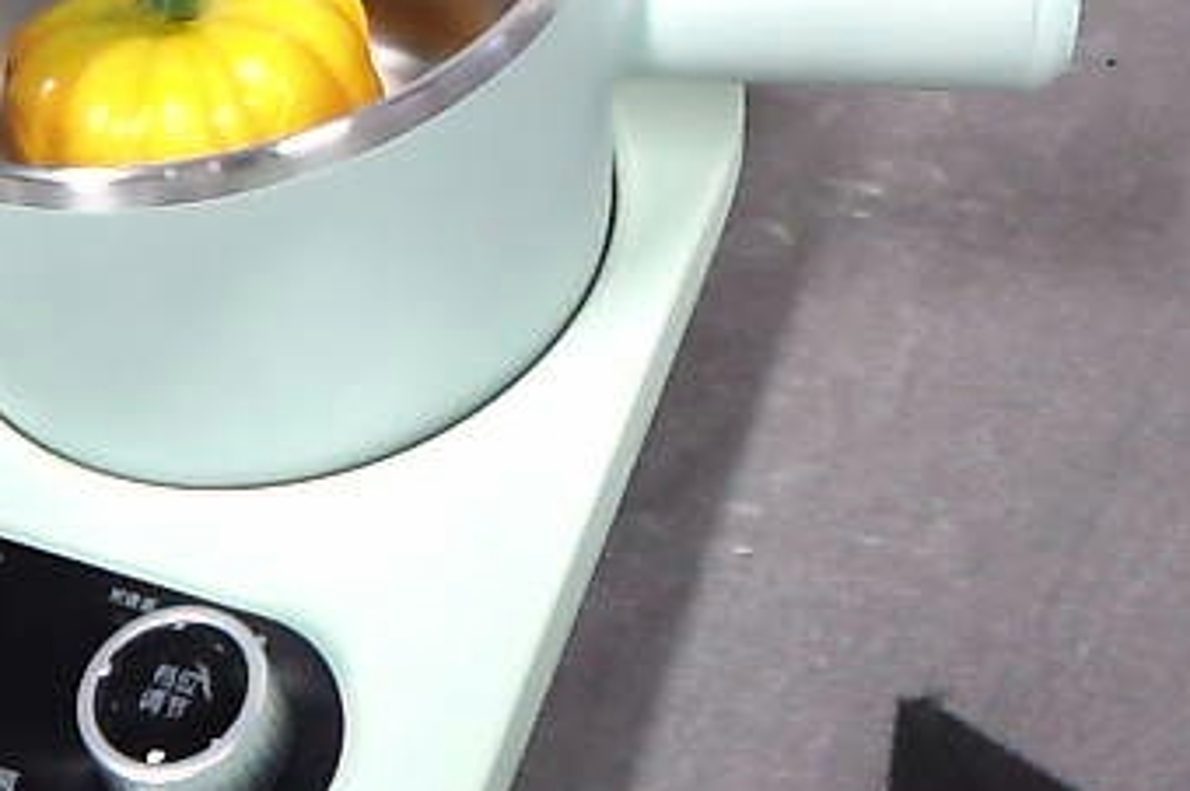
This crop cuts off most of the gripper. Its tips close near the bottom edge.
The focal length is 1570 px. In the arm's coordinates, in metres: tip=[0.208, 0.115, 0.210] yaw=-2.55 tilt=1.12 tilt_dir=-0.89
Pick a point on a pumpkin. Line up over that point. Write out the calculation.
Pumpkin: at (187, 47)
Spot straight below the gripper: below the image
Error right in the image: about -0.059 m
Error up in the image: about 0.196 m
Image right, in the arm's axes = (cos(yaw), sin(yaw)) = (cos(-2.55), sin(-2.55)) = (-0.830, -0.558)
Image up, in the arm's axes = (-sin(yaw), cos(yaw)) = (0.558, -0.830)
Move = error right * image right + error up * image up = -0.059 * (-0.830, -0.558) + 0.196 * (0.558, -0.830) = (0.158, -0.130) m
Goal = tip + move = (0.208, 0.115) + (0.158, -0.130) = (0.366, -0.015) m
Distance to move = sqrt(0.158^2 + (-0.130)^2) = 0.205 m
Lined up already (within 0.02 m)? 0.205 >= 0.02, so no
